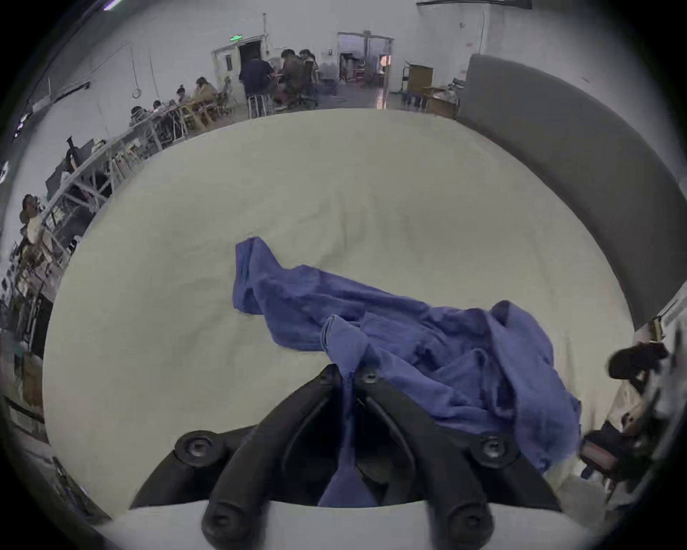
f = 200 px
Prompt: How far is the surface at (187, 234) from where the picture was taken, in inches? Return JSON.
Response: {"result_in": 11.7}

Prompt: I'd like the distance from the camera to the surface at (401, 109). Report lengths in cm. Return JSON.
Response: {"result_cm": 320.7}

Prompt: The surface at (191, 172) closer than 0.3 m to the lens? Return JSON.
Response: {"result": false}

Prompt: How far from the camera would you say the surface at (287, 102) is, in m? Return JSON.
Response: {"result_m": 2.856}

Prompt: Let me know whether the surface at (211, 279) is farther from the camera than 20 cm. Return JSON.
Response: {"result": true}

